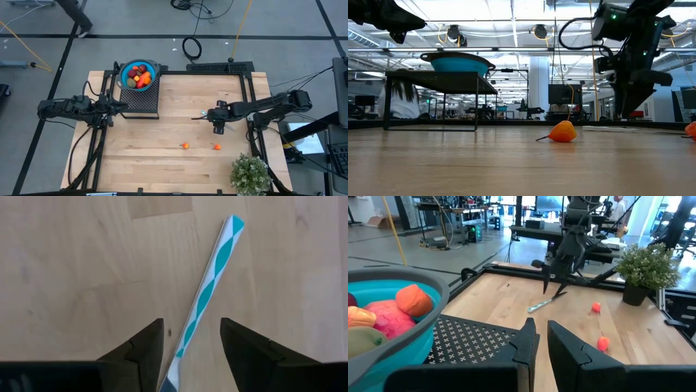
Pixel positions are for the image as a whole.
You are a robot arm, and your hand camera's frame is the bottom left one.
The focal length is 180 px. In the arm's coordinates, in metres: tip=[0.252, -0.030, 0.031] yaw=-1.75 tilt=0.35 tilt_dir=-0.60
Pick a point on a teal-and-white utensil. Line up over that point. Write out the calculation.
Teal-and-white utensil: pixel (209, 289)
Spot straight below the gripper: (181, 315)
Error right in the image ≈ 0.022 m
Error up in the image ≈ 0.022 m
Image right, in the arm's axes = (cos(yaw), sin(yaw)) = (cos(-1.75), sin(-1.75)) = (-0.178, -0.984)
Image up, in the arm's axes = (-sin(yaw), cos(yaw)) = (0.984, -0.178)
Move = error right × image right + error up × image up = 0.022 × (-0.178, -0.984) + 0.022 × (0.984, -0.178) = (0.018, -0.026) m
Target = tip + move = (0.252, -0.030) + (0.018, -0.026) = (0.270, -0.056) m
Length of the move = √(0.018² + (-0.026)²) = 0.032 m
Already lined up (within 0.02 m)? 0.032 ≥ 0.02, so no
